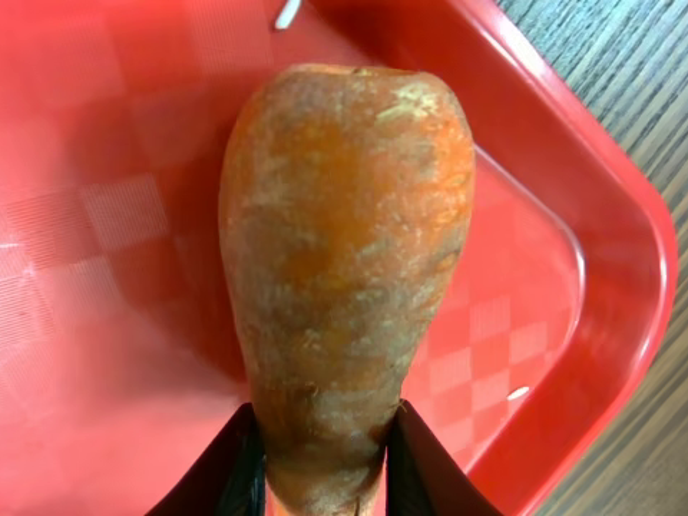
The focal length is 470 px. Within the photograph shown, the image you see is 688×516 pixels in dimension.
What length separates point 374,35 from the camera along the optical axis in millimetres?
82

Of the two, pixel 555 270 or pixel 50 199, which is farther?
pixel 555 270

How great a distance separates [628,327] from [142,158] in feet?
0.41

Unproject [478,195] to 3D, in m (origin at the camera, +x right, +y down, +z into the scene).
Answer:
(0.030, -0.014, 0.106)

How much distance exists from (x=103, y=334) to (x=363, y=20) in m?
0.07

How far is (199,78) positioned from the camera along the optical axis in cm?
7.7

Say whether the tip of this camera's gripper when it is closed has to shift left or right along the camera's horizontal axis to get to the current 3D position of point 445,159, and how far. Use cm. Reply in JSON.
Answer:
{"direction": "right", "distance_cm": 1.7}

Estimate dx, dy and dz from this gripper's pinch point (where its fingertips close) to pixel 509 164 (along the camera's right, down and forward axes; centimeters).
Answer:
(4.1, -5.5, 0.9)

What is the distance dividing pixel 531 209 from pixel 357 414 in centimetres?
6.9

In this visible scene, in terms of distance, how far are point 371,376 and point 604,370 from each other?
9.4 cm

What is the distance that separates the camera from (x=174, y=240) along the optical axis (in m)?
0.09

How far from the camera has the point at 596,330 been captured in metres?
0.13

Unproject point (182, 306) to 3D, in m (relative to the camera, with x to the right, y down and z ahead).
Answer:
(-0.032, 0.010, 0.091)

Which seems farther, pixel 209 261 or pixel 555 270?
pixel 555 270

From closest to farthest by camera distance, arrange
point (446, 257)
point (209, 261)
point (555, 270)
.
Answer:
point (446, 257), point (209, 261), point (555, 270)

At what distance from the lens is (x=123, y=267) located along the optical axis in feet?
0.28

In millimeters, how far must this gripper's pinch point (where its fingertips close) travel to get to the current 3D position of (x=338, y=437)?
21

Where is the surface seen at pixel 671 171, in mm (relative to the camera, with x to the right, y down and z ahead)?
(88, -23, 127)

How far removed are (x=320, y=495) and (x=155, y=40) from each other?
0.08 meters

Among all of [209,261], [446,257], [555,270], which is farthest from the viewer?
[555,270]

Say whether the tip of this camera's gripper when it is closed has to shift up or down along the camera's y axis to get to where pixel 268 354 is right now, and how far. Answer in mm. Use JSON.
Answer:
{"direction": "up", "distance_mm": 20}

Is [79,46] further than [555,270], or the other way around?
[555,270]

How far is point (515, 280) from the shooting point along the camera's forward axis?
0.12m

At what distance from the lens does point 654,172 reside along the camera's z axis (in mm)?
125

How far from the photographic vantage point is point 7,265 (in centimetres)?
7.7

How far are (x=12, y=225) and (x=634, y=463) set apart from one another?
0.22 m

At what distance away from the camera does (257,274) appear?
6.1 centimetres
